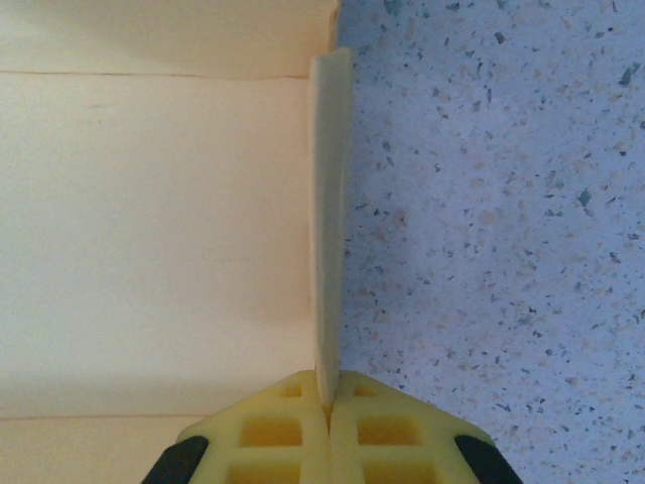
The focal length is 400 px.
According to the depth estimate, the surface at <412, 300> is 5 inches from the camera.
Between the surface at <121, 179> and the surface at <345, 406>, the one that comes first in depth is the surface at <345, 406>.
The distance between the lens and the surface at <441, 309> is 5 inches.
